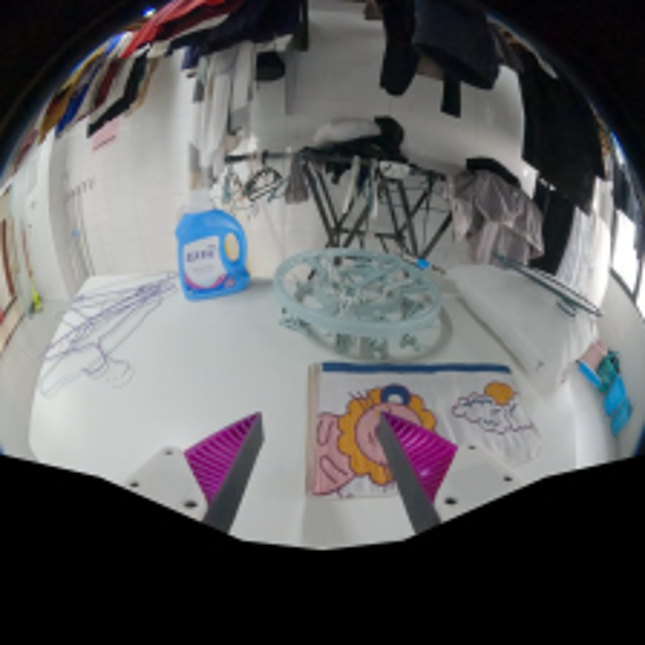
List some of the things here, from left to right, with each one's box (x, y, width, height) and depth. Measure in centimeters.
blue detergent bottle: [176, 190, 75, 109], 47.1 cm
black folding rack: [225, 150, 227, 109], 144.5 cm
cartoon print zipper bag: [308, 363, 233, 135], 30.5 cm
gray shirt: [446, 170, 98, 95], 79.1 cm

